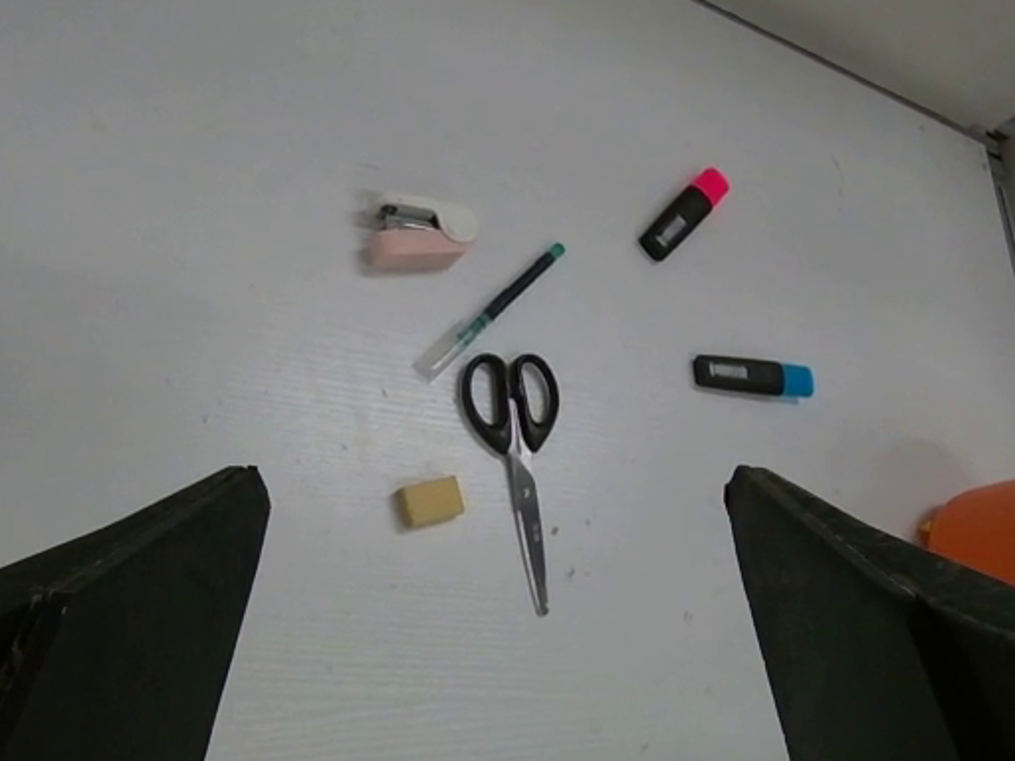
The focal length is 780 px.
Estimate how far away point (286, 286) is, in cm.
43.1
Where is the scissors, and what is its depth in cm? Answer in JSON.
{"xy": [514, 434], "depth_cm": 46.8}
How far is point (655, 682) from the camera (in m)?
0.47
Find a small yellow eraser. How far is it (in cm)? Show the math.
Pixel: (427, 504)
Edge pixels: (399, 510), (460, 494)
Apparent span = sqrt((460 - 399)**2 + (510 - 494)**2) = 63 px
Real span ~ 3.5 cm
Depth = focal length * real span / apparent span = 780 * 3.5 / 63 = 43.3 cm
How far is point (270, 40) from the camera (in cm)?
47.2
